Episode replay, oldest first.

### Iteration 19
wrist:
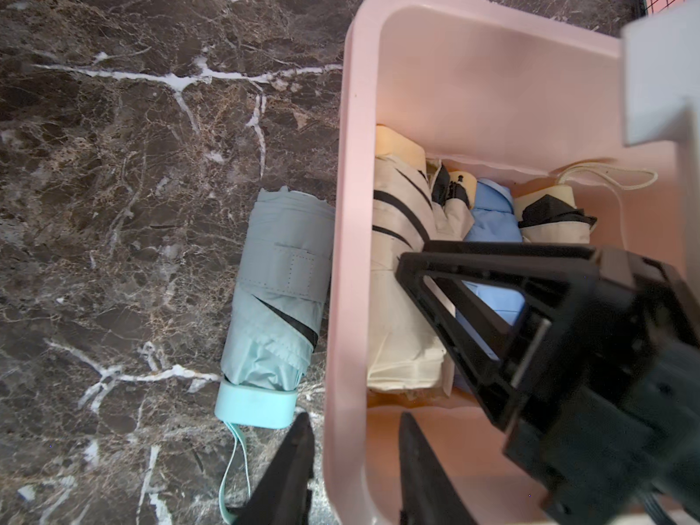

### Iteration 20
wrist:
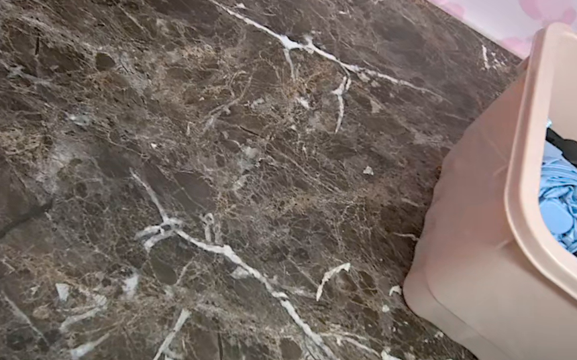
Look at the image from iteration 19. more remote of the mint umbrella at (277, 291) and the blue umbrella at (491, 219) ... blue umbrella
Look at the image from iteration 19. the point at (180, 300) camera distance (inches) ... 9.0
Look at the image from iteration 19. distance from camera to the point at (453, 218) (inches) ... 8.3
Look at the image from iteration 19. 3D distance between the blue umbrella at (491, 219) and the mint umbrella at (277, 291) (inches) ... 6.9
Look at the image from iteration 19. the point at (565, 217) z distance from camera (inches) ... 9.0
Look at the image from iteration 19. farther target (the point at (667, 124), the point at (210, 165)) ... point at (210, 165)
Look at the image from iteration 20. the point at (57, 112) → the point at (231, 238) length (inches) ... 6.0
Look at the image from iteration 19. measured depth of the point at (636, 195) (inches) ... 9.6
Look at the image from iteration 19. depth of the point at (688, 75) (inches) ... 2.9
